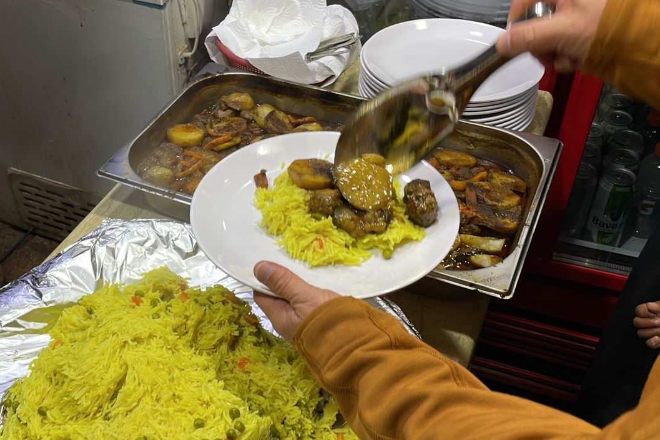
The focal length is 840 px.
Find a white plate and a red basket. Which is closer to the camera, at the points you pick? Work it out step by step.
White plate: at (253, 245), depth ≈ 88.7 cm
Red basket: at (235, 59), depth ≈ 123.6 cm
Comparison: 88.7 < 123.6
Answer: white plate
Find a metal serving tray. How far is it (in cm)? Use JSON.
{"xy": [337, 110], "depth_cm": 118.2}
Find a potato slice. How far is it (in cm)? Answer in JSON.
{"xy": [364, 184], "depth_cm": 88.9}
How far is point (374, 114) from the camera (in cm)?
94.4
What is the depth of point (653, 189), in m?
1.306
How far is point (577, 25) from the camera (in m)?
0.851
